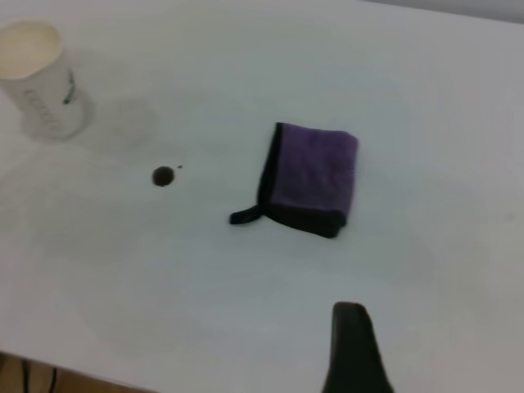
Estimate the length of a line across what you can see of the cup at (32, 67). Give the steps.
True size ≈ 13.3 cm
Edge pixels: (17, 22), (56, 137)
Apparent size = √((56 − 17)² + (137 − 22)²) = 121 px
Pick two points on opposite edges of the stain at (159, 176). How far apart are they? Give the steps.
True size ≈ 2.5 cm
Edge pixels: (152, 176), (173, 176)
Apparent size = 173 − 152 = 21 px
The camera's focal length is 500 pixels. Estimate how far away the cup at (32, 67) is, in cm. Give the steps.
Depth = focal length × true size ÷ apparent size = 500 × 13.3 ÷ 121 = 55.0 cm
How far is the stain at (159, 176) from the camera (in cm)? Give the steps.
Depth = focal length × true size ÷ apparent size = 500 × 2.5 ÷ 21 = 59.5 cm
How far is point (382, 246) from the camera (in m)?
0.529
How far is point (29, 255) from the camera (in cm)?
53.5
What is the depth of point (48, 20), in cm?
71.4
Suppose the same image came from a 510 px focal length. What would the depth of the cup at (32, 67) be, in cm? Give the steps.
Depth = focal length × true size ÷ apparent size = 510 × 13.3 ÷ 121 = 56.1 cm
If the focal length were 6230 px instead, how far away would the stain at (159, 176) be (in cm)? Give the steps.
Depth = focal length × true size ÷ apparent size = 6230 × 2.5 ÷ 21 = 741.7 cm
